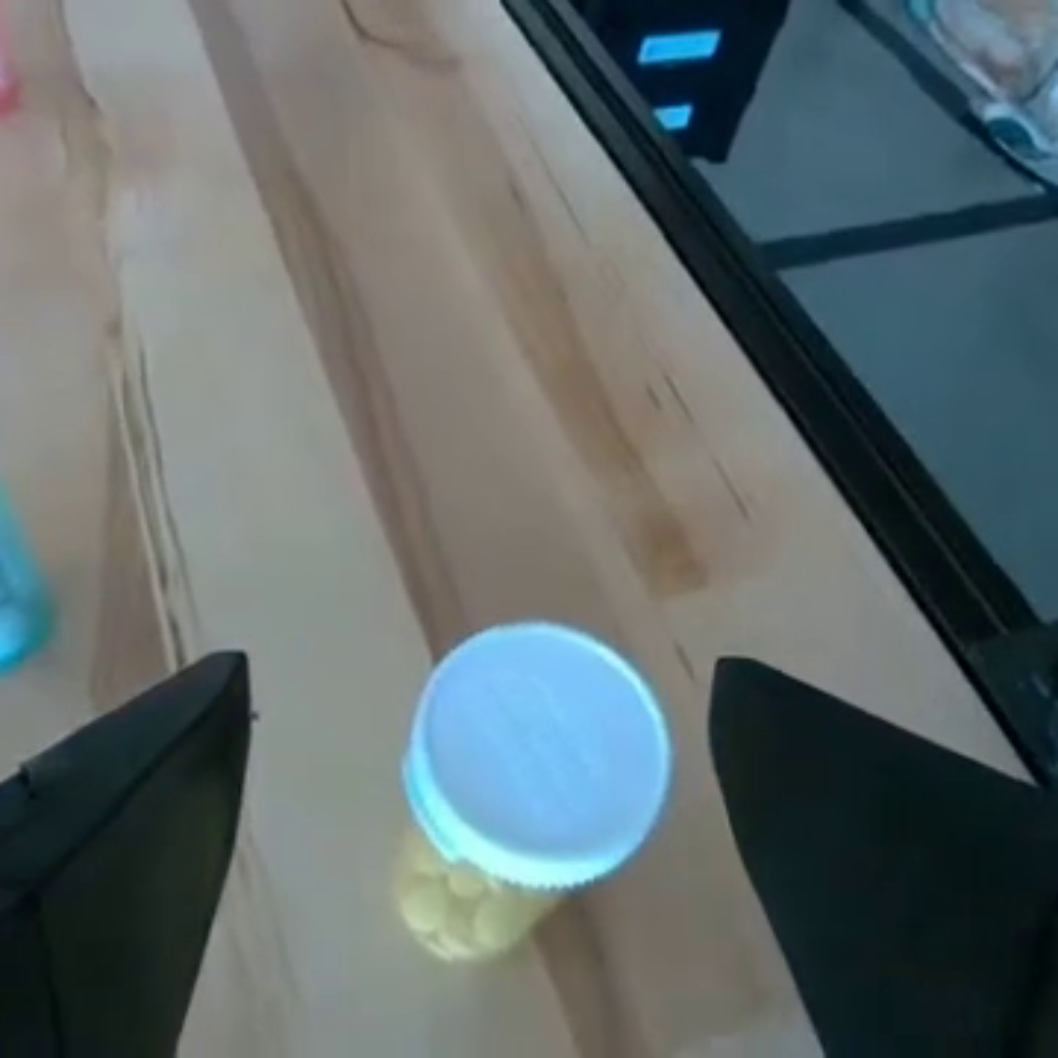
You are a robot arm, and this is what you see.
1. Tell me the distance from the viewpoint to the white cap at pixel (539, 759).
It's 0.097 m away.
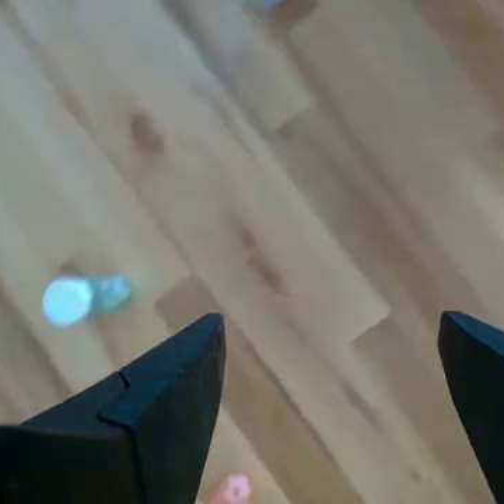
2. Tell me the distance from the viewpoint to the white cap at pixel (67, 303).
It's 0.267 m away.
